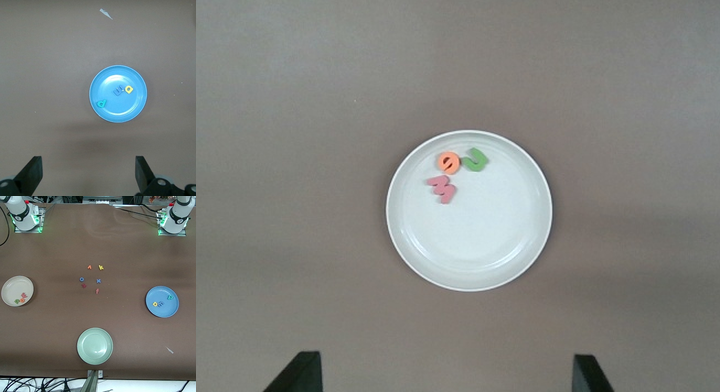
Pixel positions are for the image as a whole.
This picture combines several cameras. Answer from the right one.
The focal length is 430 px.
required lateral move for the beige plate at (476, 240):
Right
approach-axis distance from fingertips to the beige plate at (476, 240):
37.6 cm
